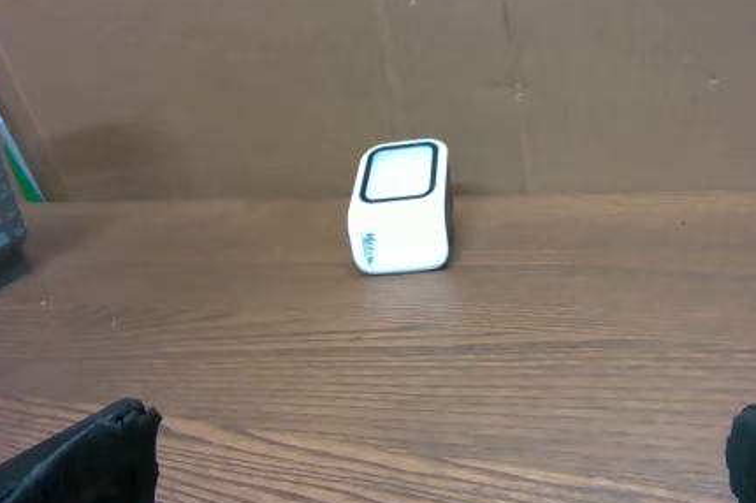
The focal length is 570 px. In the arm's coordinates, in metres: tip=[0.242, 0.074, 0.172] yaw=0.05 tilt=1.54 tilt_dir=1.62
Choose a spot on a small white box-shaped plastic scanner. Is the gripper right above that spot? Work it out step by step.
Small white box-shaped plastic scanner: at (401, 189)
Where the gripper would land: below the image
Gap right in the image ≈ -0.073 m
Gap up in the image ≈ 0.418 m
Image right, in the arm's axes = (cos(yaw), sin(yaw)) = (cos(0.05), sin(0.05)) = (0.999, 0.050)
Image up, in the arm's axes = (-sin(yaw), cos(yaw)) = (-0.050, 0.999)
Move = gap right × image right + gap up × image up = -0.073 × (0.999, 0.050) + 0.418 × (-0.050, 0.999) = (-0.094, 0.414) m
New position = tip + move = (0.242, 0.074) + (-0.094, 0.414) = (0.148, 0.488) m
Length of the move = √((-0.094)² + 0.414²) = 0.425 m
Lined up (within 0.02 m)? 0.425 ≥ 0.02, so no
